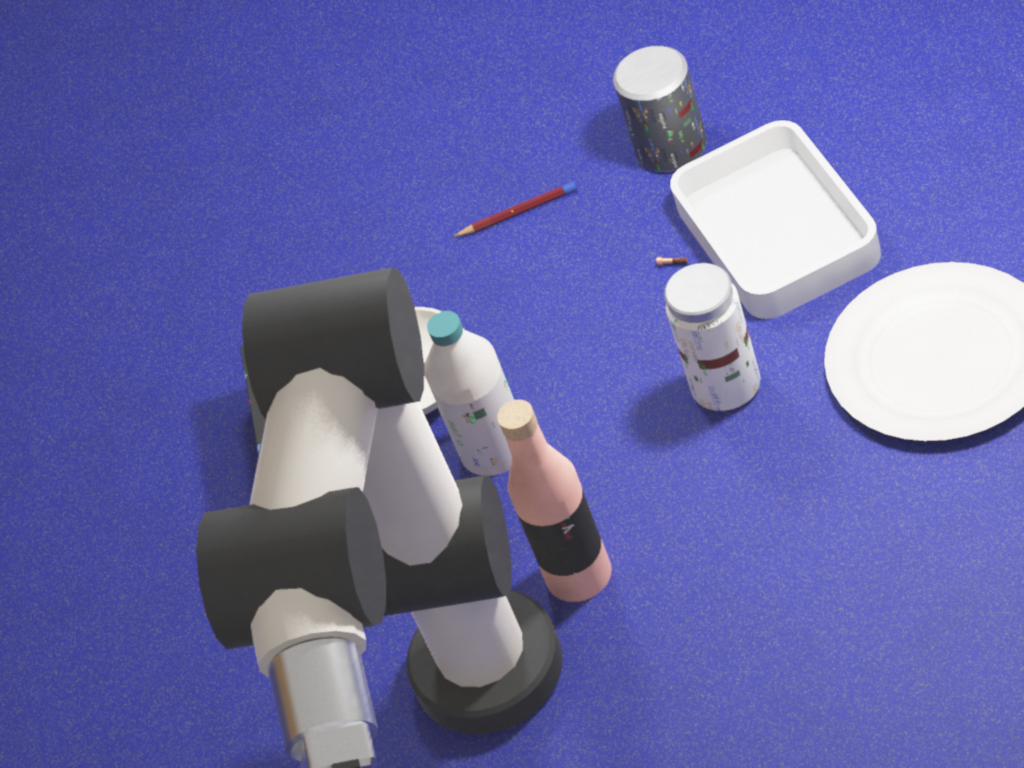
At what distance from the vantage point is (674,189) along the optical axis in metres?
2.510

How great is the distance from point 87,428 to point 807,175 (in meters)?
0.753

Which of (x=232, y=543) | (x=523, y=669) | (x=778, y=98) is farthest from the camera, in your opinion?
(x=778, y=98)

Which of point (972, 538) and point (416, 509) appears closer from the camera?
point (416, 509)

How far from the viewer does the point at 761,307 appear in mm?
2413

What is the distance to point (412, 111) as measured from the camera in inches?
107.46

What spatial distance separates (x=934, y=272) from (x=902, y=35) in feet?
1.109

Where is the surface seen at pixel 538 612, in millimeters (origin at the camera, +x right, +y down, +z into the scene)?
(23, 198, 2232)

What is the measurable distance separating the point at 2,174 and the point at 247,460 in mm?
559

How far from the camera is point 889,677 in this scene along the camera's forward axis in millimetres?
2144

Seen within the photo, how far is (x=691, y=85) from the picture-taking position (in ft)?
8.287

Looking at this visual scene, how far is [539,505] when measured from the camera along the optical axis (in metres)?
2.168

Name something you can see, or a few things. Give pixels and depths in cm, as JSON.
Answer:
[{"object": "jar", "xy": [712, 337], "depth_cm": 228.2}, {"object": "bottle", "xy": [468, 393], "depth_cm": 229.8}]

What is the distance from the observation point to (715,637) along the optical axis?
221.2 cm

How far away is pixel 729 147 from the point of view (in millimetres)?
2528

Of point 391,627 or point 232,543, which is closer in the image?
point 232,543

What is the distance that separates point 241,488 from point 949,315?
0.685 m

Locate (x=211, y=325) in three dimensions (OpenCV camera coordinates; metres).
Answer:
(-0.304, -0.059, 2.602)
